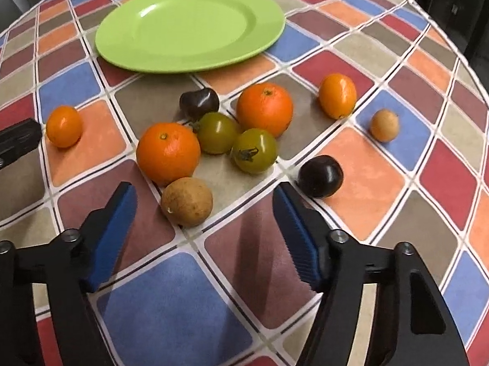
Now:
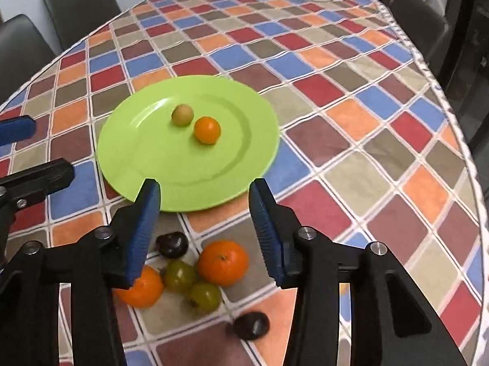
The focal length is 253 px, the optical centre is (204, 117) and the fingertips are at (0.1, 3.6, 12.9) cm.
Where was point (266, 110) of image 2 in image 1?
[266, 0]
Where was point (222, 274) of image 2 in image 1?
[269, 113]
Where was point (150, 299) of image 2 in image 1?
[189, 162]
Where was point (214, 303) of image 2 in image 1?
[270, 153]
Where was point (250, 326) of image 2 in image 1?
[320, 174]
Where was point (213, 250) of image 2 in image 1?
[252, 90]
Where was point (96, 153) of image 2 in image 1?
[93, 51]
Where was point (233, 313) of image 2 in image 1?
[292, 171]
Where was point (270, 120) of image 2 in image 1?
[273, 6]
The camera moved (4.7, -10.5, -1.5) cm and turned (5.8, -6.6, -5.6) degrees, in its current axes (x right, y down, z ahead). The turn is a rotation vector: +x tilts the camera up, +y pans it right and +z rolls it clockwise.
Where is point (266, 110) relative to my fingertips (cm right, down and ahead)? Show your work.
Match in image 1: (266, 0)
Lens distortion: too large to triangulate
Depth by eye ~ 31.5 cm
Right of the camera = (x - centre x) * depth / focal length = (266 - 204) * 31.5 / 253 = 7.7 cm
Down from the camera = (y - centre y) * depth / focal length = (110 - 117) * 31.5 / 253 = -0.9 cm
Offset = (right, down, depth) - fingertips = (7.7, -0.9, 31.5) - (0.1, 3.6, 12.9) = (7.6, -4.5, 18.6) cm
Between the fingers? no
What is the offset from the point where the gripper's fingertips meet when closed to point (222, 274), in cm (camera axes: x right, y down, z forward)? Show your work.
Match in image 1: (269, 113)
Lens distortion: too large to triangulate
Depth by eye ~ 16.9 cm
Right of the camera ~ 1.4 cm
Down from the camera ~ 12.3 cm
Offset = (right, down, depth) - fingertips = (1.4, 12.3, 16.9) - (0.1, 3.6, 12.9) = (1.3, 8.7, 4.0) cm
Between the fingers? no
